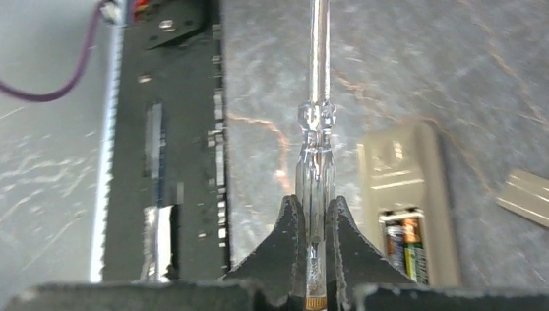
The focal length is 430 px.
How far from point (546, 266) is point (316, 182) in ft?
0.489

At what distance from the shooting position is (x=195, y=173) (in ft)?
1.125

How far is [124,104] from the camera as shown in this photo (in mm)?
409

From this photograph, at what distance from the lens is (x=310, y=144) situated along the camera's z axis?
142mm

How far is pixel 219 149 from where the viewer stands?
33.9cm

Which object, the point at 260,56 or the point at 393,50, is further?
the point at 260,56

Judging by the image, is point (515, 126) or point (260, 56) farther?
point (260, 56)

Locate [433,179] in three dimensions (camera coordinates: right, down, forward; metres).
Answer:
(0.089, 0.014, 0.230)

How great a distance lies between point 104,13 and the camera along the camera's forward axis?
48.3 cm

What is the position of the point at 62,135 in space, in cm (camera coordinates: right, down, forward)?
(-20.5, -2.0, 44.0)

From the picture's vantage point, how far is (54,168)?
1.402 feet

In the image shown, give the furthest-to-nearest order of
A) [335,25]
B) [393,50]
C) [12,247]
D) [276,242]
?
[12,247] > [335,25] > [393,50] > [276,242]

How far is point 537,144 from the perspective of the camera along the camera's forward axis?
22.4 centimetres

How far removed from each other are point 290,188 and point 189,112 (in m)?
0.124

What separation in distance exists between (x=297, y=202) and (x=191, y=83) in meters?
0.266

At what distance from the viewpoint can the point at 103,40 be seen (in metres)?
0.463

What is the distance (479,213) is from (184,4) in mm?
320

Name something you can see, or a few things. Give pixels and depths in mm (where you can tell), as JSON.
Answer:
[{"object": "remote", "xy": [405, 185], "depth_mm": 231}, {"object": "clear pen-like stick", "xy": [316, 67]}]
